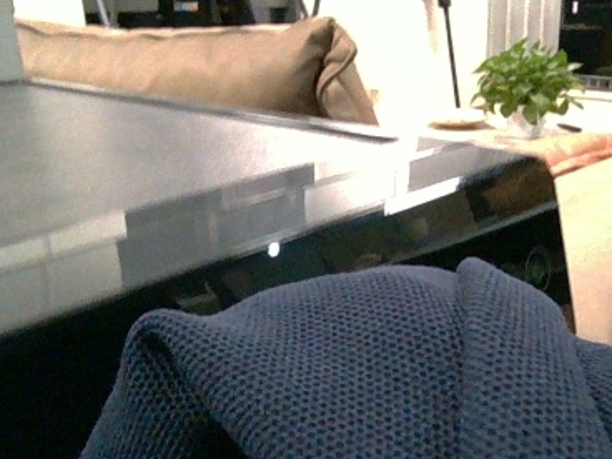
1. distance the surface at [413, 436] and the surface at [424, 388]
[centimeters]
0.5 centimeters
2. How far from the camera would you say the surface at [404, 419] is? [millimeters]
63 millimeters
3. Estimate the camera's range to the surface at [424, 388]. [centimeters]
6.5 centimeters
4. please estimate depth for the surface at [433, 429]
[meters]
0.062 meters
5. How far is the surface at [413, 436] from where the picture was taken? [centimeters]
6.1 centimeters
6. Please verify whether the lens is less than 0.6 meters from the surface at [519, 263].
Yes
